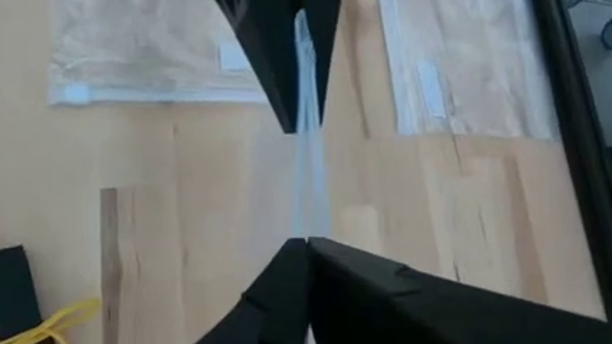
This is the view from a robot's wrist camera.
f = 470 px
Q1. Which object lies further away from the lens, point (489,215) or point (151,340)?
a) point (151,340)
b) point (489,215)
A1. b) point (489,215)

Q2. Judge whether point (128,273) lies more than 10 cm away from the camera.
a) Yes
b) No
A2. a) Yes

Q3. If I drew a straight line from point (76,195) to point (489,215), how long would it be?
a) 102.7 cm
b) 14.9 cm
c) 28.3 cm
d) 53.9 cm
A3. c) 28.3 cm

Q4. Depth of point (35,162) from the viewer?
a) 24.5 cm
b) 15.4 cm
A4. a) 24.5 cm

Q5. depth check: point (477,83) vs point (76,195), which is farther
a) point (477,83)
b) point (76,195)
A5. a) point (477,83)

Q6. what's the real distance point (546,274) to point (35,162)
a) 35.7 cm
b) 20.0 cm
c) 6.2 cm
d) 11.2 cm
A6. a) 35.7 cm

